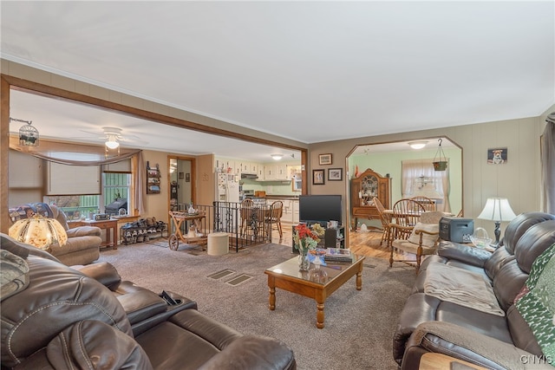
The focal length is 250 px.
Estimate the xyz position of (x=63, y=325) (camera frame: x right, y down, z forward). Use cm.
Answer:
(-66, 43, 77)

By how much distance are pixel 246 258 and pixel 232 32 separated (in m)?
3.72

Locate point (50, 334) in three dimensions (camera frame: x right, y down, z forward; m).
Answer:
(-0.67, 0.44, 0.74)

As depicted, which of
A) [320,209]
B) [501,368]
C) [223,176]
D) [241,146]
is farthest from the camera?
[223,176]

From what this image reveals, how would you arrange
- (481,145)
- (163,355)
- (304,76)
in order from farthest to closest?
1. (481,145)
2. (304,76)
3. (163,355)

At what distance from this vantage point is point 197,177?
7574 millimetres

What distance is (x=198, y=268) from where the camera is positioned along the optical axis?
4000 mm

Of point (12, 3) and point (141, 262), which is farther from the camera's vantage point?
point (141, 262)

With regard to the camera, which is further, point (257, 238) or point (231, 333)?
point (257, 238)

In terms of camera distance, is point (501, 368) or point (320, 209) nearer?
point (501, 368)

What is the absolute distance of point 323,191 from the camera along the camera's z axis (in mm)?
5434

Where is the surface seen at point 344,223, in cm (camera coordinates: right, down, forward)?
(140, 79, 517)

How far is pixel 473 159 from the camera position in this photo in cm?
390

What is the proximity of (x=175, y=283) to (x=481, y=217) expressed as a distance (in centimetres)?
422

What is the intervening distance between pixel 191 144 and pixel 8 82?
3.94 meters

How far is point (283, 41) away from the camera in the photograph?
1.66 metres

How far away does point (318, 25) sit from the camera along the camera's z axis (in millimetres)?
1506

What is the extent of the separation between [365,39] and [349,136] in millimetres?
3386

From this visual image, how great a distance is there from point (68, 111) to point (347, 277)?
4.02 m

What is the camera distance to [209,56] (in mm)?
1866

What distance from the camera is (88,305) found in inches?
33.5

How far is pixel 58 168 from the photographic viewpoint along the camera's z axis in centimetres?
507

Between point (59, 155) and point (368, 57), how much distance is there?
19.8ft
